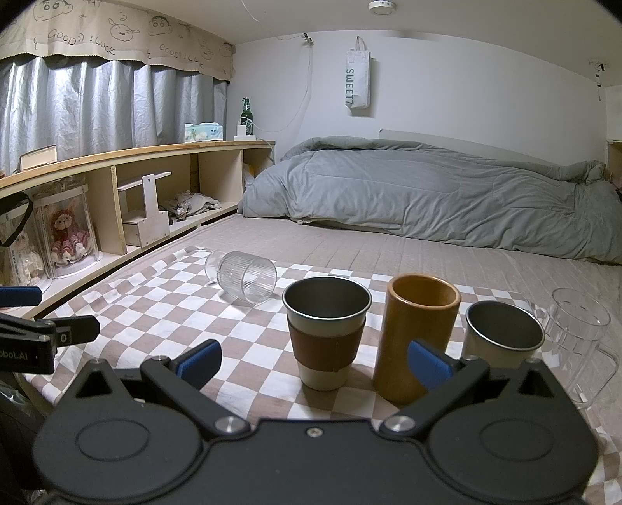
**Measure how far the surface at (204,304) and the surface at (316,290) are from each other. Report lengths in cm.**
23.1 centimetres.

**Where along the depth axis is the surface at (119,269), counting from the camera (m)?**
0.643 metres.

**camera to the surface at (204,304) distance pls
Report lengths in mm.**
443 millimetres.

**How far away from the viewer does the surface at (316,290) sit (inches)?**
12.0 inches.

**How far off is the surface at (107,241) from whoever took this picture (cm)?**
67.1 centimetres.

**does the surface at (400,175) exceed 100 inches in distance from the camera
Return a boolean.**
False

